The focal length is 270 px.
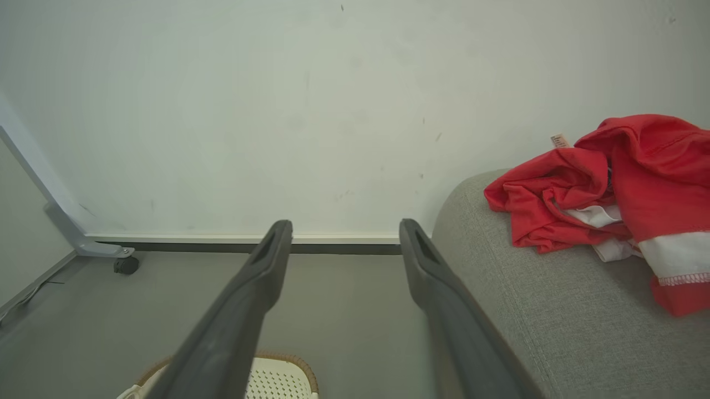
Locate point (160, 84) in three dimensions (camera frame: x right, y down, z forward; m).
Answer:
(-0.431, -0.297, 0.565)

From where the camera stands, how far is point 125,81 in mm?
566

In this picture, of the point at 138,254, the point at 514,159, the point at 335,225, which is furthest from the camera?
the point at 138,254

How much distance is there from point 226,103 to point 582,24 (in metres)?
0.69

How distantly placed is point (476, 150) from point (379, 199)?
244 mm

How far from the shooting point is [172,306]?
69.6 cm

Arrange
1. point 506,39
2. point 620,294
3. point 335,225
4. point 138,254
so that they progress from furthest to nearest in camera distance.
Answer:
point 138,254 > point 335,225 > point 506,39 > point 620,294

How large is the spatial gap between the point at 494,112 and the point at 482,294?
389 millimetres

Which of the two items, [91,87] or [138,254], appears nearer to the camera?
[91,87]

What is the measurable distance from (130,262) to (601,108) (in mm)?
1241

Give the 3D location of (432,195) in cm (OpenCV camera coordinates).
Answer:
(18.3, -6.0, 64.9)

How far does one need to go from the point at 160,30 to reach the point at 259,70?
20.9 centimetres

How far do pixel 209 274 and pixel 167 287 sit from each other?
11.7 cm

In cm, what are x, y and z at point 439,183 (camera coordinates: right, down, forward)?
(19.2, -8.8, 62.8)

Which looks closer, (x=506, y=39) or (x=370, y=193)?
(x=506, y=39)

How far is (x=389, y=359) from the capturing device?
551 mm

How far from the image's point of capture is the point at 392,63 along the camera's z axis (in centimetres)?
49.8

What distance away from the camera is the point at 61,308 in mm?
710

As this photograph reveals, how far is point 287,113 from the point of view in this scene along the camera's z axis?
574 mm

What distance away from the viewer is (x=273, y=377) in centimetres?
46.1

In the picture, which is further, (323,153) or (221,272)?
(221,272)

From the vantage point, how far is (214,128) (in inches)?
24.05

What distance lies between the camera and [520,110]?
51.9 centimetres
